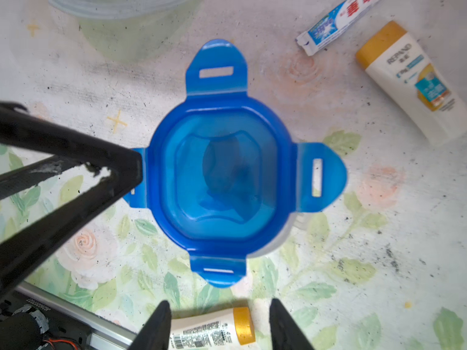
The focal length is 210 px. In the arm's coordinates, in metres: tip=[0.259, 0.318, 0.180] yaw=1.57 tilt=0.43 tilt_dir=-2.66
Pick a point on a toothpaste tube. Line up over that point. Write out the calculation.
Toothpaste tube: pixel (334, 25)
Where the gripper would land: (229, 280)
Error right in the image ~ 0.088 m
Error up in the image ~ 0.206 m
Image right, in the arm's axes = (cos(yaw), sin(yaw)) = (cos(1.57), sin(1.57)) = (0.001, 1.000)
Image up, in the arm's axes = (-sin(yaw), cos(yaw)) = (-1.000, 0.001)
Move = error right * image right + error up * image up = 0.088 * (0.001, 1.000) + 0.206 * (-1.000, 0.001) = (-0.206, 0.088) m
Target = tip + move = (0.259, 0.318) + (-0.206, 0.088) = (0.053, 0.406) m
Distance to move = sqrt((-0.206)**2 + 0.088**2) = 0.224 m
Lined up before moving (within 0.02 m)? 0.224 >= 0.02, so no
